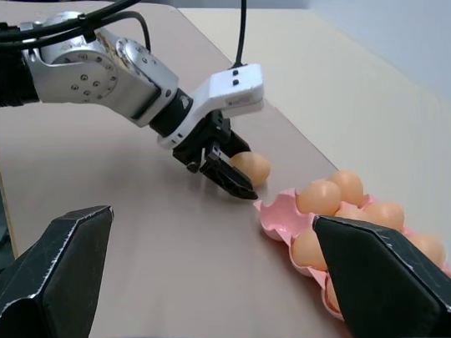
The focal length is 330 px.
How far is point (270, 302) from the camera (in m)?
0.28
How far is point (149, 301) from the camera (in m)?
0.26
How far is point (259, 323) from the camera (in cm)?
26.8
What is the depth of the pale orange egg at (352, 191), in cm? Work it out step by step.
Actual span ~ 4.2 cm
Endpoints: (339, 171), (360, 204)
Span in pixels = sqrt((360 - 339)**2 + (204 - 171)**2) = 39 px
Depth = focal length * actual span / span in pixels = 330 * 4.2 / 39 = 35.5 cm
